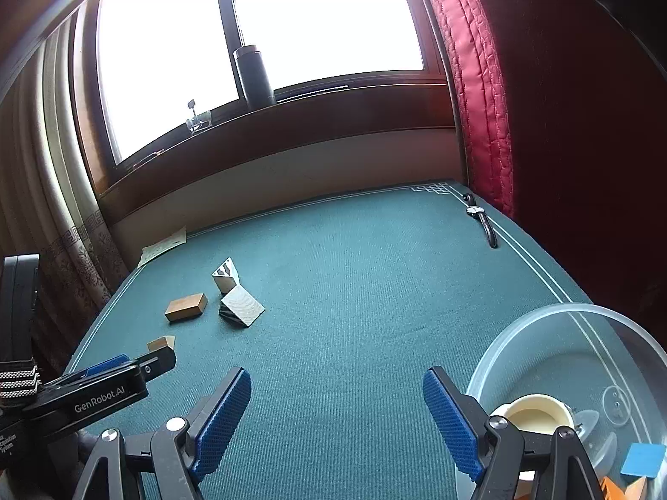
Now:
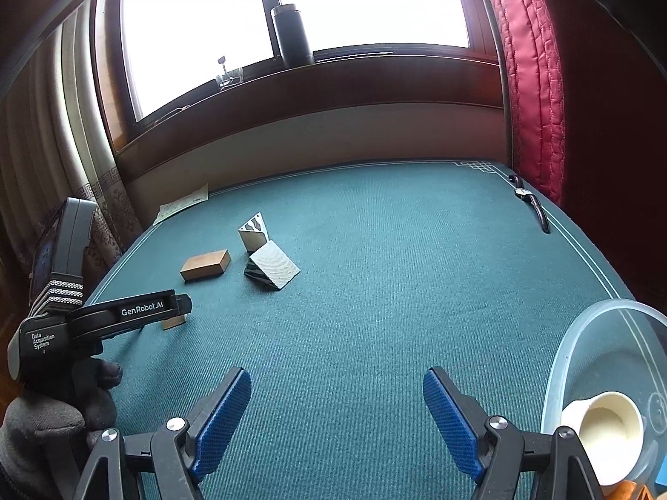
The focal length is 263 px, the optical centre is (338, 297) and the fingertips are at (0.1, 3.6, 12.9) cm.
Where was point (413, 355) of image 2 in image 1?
[355, 375]
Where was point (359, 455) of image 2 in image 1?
[320, 461]
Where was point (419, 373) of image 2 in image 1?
[360, 389]
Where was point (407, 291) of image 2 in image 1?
[353, 320]
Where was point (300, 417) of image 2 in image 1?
[265, 430]
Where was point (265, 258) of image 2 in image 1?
[235, 301]
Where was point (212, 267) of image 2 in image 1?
[191, 309]
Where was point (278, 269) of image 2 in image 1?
[246, 309]
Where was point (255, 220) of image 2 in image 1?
[226, 265]
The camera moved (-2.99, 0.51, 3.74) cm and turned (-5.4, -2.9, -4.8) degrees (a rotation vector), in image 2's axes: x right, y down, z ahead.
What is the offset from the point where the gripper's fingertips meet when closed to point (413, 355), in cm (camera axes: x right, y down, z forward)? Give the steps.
Same point in image 1: (355, 375)
Lens distortion: small
Without the rotation = (355, 375) rotated by (5.4, 2.9, 4.8) degrees = (362, 351)
Shift in x = 362 − 413 = -51 px
Pixels from centre = 362 − 338 = 24 px
Depth = (focal length × move right − pixels from centre × move ahead) ÷ shift = (263 × (-2.99) − 24 × 3.74) ÷ (-51) = (-786.37 − 89.76) ÷ (-51) = -876.13 ÷ (-51) = 17.2 cm
Right of the camera ≈ 5.1 cm
Down from the camera ≈ 3.9 cm
From the fingertips = (right, down, depth) − fingertips = (5.1, 3.9, 17.2) − (0.1, 3.6, 12.9) = (5.0, 0.3, 4.3) cm
Between the fingers? no
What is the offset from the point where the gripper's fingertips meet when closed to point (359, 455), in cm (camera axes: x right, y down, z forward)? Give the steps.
Same point in image 1: (320, 461)
Lens distortion: too large to triangulate
Depth ≈ 12.4 cm
Right of the camera ≈ 1.1 cm
Down from the camera ≈ 8.5 cm
From the fingertips = (right, down, depth) − fingertips = (1.1, 8.5, 12.4) − (0.1, 3.6, 12.9) = (1.0, 4.9, -0.5) cm
Between the fingers? no
